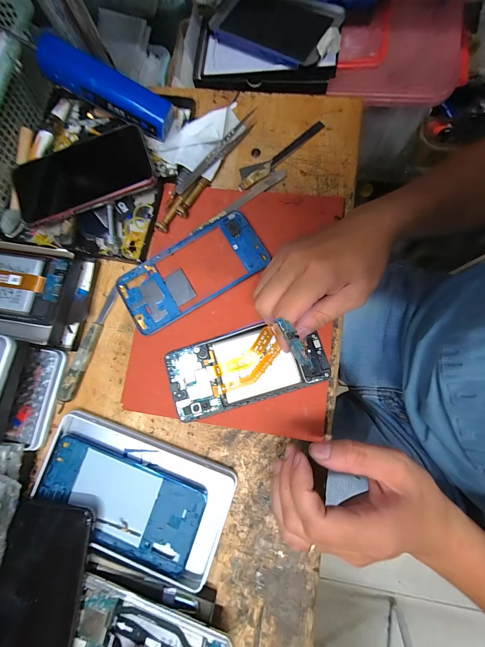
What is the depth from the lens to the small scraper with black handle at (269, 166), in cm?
31.2
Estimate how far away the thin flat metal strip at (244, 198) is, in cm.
30.3
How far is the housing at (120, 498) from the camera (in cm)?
25.7
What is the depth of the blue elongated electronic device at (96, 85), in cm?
29.8
